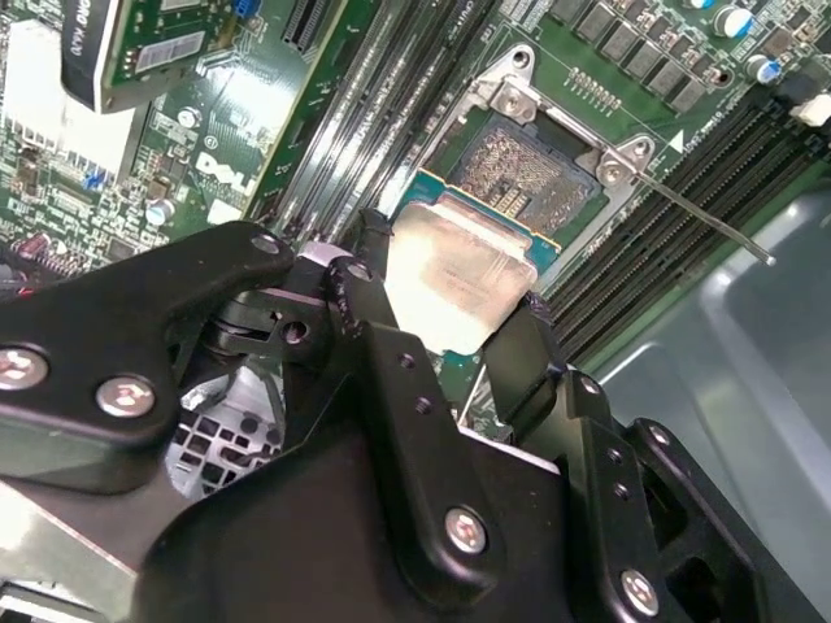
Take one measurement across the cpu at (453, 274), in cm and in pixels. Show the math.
Actual size ≈ 4.0 cm
Edge pixels: (391, 239), (513, 308)
Size in the image = √((513 − 391)² + (308 − 239)²) = 140 px
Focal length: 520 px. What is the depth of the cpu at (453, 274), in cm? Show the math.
Depth = focal length × actual size / size in the image = 520 × 4.0 / 140 = 14.9 cm
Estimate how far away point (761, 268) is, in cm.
20.2
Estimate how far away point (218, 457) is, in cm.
29.4
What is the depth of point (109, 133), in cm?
19.3
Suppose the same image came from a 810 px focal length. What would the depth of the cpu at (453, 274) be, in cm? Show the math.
Depth = focal length × actual size / size in the image = 810 × 4.0 / 140 = 23.1 cm
